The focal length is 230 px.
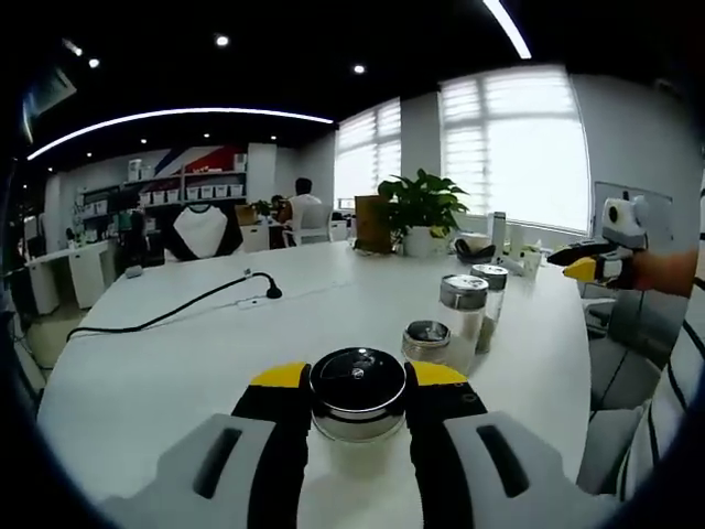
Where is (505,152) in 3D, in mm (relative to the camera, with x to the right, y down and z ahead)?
(1469, -1103, 1825)

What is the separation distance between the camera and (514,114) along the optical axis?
160.3cm

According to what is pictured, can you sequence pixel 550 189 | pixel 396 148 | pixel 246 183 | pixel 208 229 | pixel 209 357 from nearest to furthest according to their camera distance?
pixel 209 357
pixel 208 229
pixel 550 189
pixel 396 148
pixel 246 183

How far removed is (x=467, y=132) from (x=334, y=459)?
2819 mm

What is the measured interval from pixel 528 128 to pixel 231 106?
3847mm

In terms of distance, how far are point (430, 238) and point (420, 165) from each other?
2.147 metres

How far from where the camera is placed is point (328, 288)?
558 millimetres

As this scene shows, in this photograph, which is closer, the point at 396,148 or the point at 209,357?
the point at 209,357

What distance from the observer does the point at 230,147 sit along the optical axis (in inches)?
159.41

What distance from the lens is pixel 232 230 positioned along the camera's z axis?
1117 mm

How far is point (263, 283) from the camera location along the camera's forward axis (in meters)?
0.568

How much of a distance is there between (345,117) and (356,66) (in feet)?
6.052

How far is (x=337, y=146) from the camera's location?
4.082 m

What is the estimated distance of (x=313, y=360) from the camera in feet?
0.917

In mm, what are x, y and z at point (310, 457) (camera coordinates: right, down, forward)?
(-42, 164, 139)

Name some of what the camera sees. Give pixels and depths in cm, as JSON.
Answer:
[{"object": "seasoning bottle", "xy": [357, 393], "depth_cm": 8.5}]

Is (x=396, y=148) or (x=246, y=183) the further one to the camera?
(x=246, y=183)

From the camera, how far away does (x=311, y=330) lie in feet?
1.181
